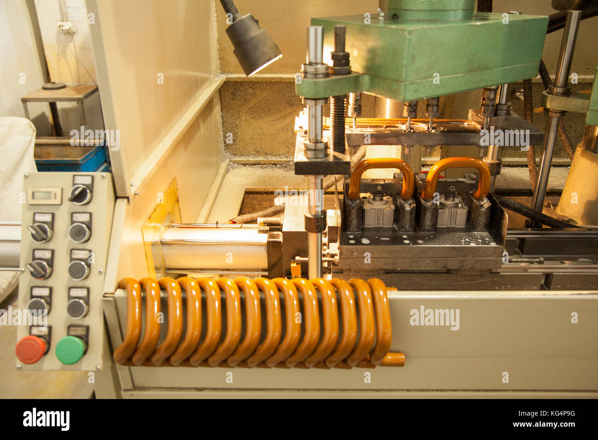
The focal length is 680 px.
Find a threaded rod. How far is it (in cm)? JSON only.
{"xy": [338, 122], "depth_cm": 109.3}
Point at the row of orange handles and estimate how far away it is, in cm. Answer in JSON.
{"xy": [292, 348], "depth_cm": 104.1}
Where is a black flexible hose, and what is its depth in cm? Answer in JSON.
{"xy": [530, 212], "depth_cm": 142.2}
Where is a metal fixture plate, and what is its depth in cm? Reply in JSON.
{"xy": [320, 164], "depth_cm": 105.2}
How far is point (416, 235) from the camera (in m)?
1.22
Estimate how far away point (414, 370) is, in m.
1.11
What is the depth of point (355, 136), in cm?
117.1
